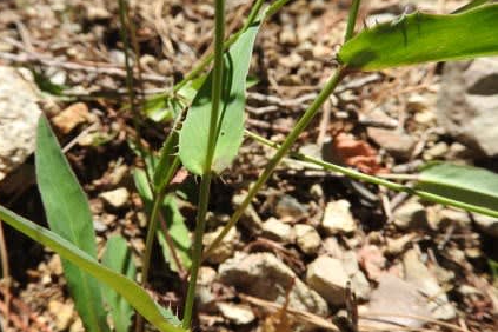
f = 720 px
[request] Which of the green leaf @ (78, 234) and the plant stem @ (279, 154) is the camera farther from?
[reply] green leaf
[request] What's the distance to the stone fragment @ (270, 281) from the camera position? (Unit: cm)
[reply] 19.3
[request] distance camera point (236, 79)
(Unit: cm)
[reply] 16.0
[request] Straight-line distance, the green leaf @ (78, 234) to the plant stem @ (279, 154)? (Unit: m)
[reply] 0.057
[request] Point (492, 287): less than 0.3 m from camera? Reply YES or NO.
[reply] YES.
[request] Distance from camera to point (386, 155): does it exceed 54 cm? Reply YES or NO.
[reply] NO.
